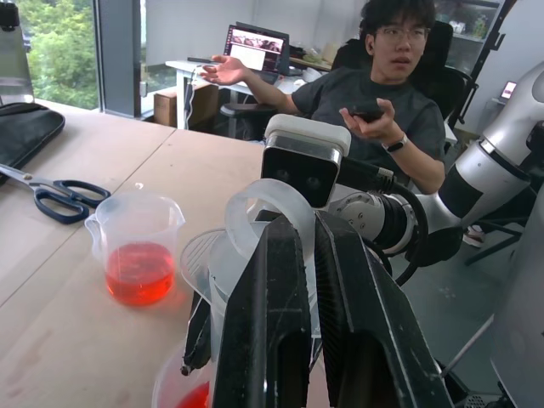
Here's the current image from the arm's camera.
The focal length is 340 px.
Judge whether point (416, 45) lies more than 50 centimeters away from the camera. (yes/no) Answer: Yes.
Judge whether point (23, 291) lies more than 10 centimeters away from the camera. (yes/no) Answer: Yes.
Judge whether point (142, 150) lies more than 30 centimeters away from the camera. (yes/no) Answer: Yes.
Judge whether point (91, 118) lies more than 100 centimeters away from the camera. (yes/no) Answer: No.
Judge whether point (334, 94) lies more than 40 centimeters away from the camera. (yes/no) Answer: Yes.
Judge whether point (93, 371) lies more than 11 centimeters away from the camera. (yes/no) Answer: Yes.
